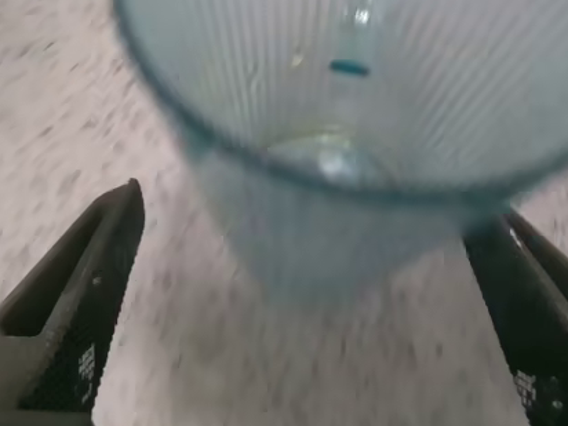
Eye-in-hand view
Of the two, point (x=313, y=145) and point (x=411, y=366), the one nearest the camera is point (x=411, y=366).
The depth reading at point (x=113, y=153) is 0.175 meters.
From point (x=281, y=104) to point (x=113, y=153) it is 0.070 meters.
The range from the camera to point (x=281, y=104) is 0.158 meters.
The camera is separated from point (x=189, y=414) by 0.141 meters.
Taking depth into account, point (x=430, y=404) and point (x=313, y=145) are 0.100 meters apart.
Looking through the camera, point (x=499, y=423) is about 0.145 meters away.
